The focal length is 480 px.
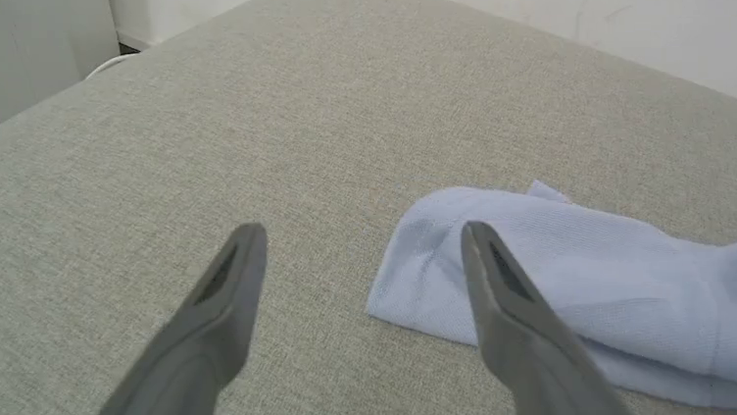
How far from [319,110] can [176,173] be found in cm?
8.9

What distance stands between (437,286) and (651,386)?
0.292ft

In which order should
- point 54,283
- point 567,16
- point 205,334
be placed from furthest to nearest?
point 567,16
point 54,283
point 205,334

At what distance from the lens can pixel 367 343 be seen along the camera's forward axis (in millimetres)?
188

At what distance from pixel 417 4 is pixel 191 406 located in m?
0.436

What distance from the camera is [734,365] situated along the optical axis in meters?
0.156

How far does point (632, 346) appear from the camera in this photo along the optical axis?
17.2 cm

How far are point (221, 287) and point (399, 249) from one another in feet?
0.398

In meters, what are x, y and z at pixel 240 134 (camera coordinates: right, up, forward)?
(-0.070, 0.040, 0.267)

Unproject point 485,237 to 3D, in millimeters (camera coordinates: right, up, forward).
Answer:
(24, -6, 98)

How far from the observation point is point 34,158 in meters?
0.256

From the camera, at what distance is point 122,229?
22.1 cm

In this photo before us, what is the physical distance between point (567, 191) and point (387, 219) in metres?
0.098

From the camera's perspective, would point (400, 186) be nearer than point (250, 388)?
No

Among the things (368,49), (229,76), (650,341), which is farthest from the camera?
(368,49)

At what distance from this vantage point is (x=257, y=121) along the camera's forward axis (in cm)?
27.7

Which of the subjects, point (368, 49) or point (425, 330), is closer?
point (425, 330)

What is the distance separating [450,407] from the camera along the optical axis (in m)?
0.175

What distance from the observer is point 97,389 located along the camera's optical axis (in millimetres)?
176

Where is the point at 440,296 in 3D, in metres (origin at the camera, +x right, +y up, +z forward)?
(0.029, -0.036, 0.194)

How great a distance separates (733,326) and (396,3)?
1.238 ft

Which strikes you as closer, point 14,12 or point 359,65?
point 359,65

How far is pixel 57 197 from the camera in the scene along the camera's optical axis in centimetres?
23.5
